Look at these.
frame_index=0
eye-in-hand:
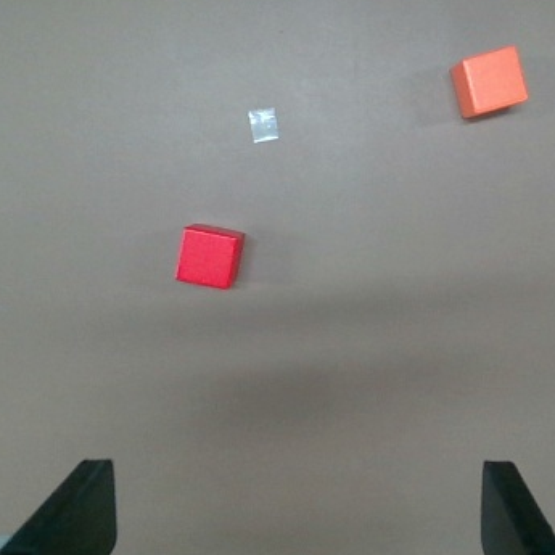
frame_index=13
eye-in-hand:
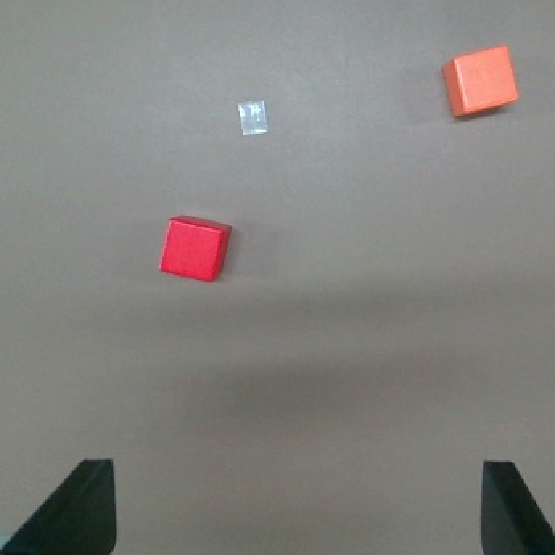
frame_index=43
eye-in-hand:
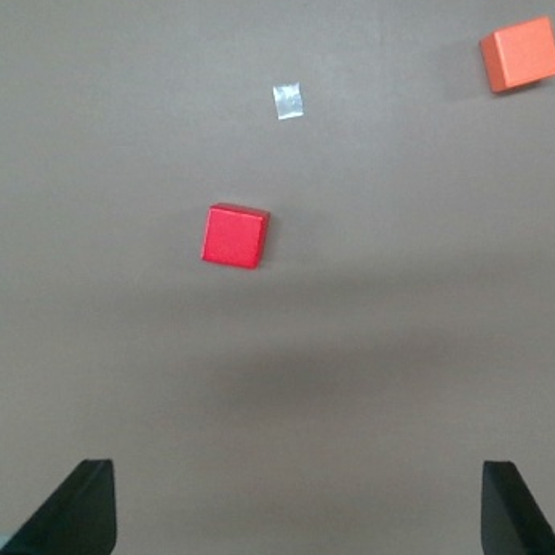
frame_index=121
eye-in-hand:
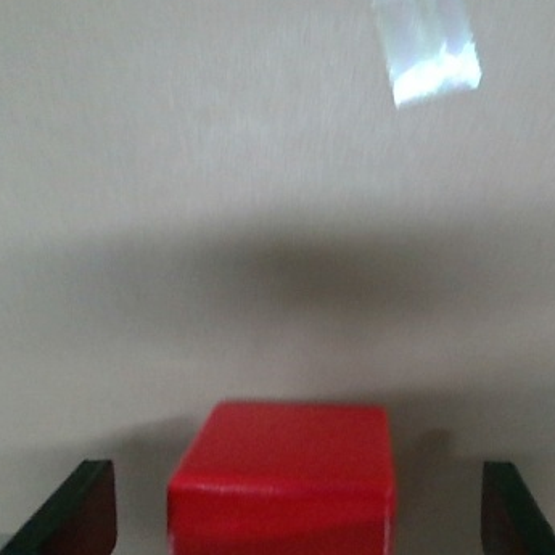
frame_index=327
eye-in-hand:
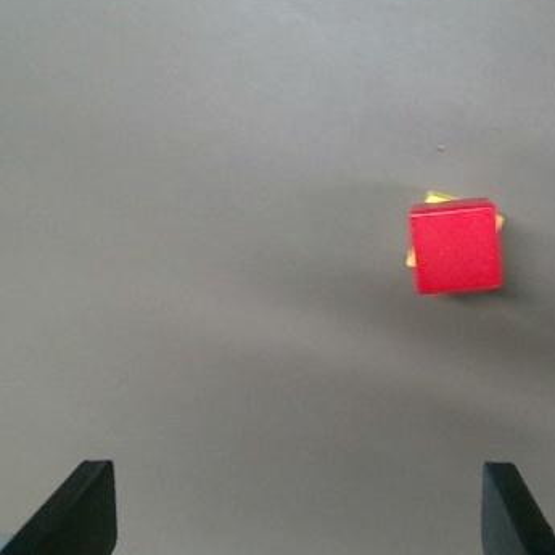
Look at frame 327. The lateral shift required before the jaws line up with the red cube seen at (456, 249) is 7.6 cm right.
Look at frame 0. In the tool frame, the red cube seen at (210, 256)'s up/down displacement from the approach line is 1.4 cm up.
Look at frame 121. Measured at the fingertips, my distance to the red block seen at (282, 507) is 3.3 cm.
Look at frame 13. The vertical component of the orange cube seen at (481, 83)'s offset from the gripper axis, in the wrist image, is 16.6 cm up.
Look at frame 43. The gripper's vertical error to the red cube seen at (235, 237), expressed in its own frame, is 3.1 cm up.
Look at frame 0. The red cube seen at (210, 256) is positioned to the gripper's left.
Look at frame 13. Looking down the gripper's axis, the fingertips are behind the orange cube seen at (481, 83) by 39.6 cm.
